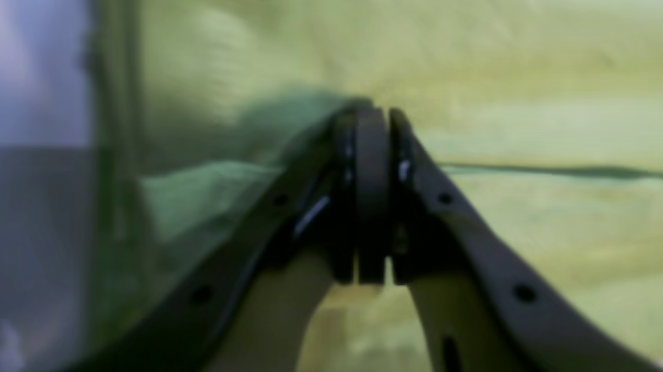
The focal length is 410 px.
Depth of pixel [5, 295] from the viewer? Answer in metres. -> 0.112
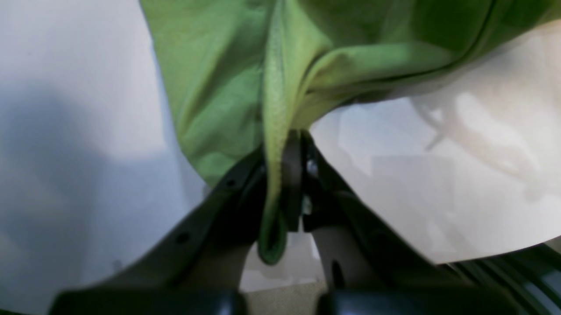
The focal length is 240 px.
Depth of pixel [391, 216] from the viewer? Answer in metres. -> 0.148
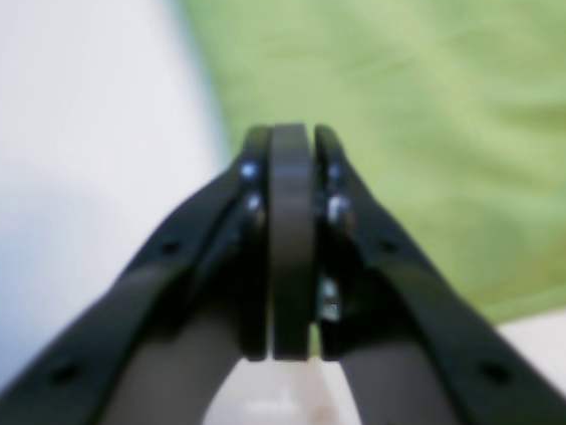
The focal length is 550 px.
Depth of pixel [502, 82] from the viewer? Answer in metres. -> 0.205
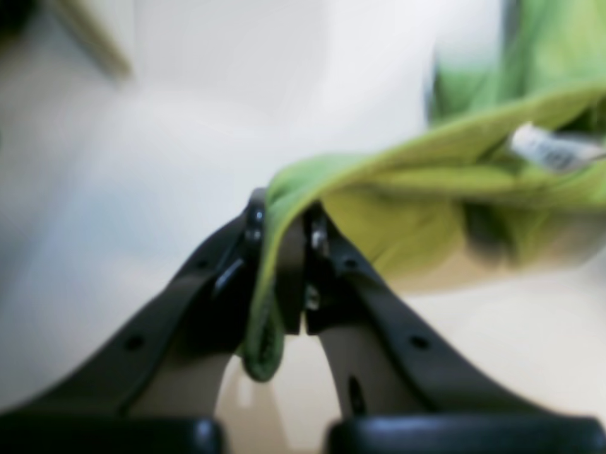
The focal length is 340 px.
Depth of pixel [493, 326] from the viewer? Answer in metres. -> 0.254
